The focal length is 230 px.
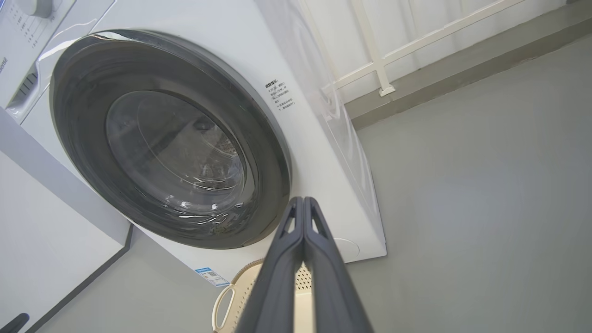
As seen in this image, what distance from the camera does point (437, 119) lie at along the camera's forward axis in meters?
0.87

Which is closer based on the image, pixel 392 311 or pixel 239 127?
pixel 239 127

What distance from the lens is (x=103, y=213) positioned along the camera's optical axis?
59.00 inches

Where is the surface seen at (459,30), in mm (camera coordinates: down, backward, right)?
(-563, -901, 673)

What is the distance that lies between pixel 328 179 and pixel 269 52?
0.23 m

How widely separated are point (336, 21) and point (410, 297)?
3.204ft

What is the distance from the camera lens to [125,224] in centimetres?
159.0

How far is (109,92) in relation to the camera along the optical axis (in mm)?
357

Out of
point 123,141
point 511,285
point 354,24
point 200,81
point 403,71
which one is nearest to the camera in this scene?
point 200,81

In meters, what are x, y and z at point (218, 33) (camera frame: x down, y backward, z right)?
(-0.182, -0.303, -0.105)

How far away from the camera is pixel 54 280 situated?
1268mm

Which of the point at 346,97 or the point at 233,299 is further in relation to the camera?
the point at 346,97

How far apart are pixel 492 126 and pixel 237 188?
79.3 cm

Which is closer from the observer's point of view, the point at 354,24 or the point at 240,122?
the point at 240,122

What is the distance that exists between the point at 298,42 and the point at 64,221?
170.2 cm

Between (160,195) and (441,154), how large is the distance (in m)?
0.81

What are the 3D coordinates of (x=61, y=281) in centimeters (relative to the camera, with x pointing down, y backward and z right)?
(69.2, -129.0, -141.9)

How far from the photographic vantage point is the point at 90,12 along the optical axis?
0.31m

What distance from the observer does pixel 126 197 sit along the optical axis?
20.14 inches

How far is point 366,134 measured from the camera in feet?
3.44

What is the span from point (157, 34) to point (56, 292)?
1853mm

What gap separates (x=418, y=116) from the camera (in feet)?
3.13

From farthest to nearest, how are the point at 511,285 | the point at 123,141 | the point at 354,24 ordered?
the point at 354,24, the point at 123,141, the point at 511,285
